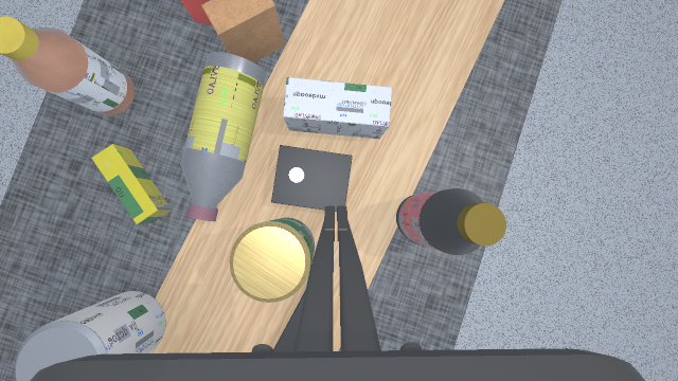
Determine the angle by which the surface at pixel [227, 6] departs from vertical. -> 90 degrees.
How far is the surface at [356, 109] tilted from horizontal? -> 0 degrees.
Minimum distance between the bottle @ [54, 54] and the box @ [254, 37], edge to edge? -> 11.7 cm.
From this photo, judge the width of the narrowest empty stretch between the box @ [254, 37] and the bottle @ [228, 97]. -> 0.8 cm.
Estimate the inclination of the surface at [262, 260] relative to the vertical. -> 90 degrees.
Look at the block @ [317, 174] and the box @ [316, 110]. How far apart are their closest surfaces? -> 2.3 cm.
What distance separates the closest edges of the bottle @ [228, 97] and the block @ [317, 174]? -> 3.1 cm.
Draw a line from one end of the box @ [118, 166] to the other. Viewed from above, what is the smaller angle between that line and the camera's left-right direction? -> 55 degrees.
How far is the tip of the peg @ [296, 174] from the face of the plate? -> 0.7 cm.
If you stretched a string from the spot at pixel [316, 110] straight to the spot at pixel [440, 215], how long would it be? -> 16.1 cm.
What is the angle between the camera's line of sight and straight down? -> 4 degrees.
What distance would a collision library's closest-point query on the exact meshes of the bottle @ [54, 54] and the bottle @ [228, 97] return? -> 8.9 cm.
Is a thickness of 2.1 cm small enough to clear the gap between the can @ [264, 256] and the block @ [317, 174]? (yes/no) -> No.
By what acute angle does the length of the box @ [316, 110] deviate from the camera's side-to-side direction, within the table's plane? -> 5 degrees.
